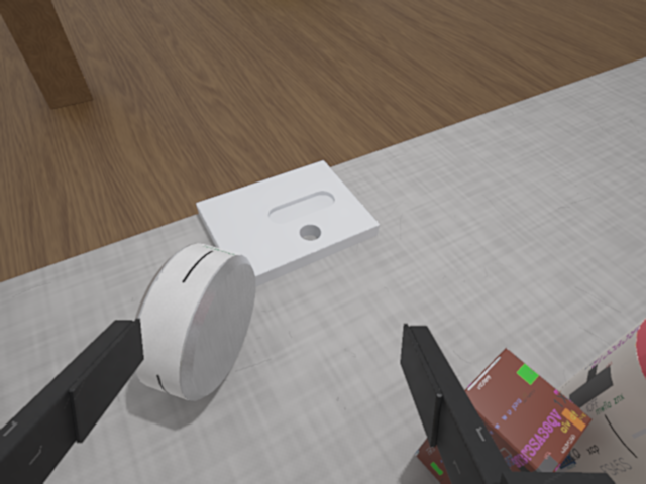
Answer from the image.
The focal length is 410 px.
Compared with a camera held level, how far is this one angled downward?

50 deg

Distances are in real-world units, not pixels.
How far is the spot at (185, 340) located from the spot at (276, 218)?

16.2 centimetres

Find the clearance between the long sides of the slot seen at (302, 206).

2.1 centimetres

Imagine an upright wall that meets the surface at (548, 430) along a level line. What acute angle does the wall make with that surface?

90 deg

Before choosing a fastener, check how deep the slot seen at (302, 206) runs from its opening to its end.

0.5 centimetres

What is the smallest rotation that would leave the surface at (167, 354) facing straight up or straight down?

53 deg

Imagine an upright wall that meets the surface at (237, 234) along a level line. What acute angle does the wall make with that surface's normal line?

0 deg

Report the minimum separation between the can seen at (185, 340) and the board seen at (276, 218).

1.3 centimetres

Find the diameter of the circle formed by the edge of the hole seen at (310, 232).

1.8 centimetres

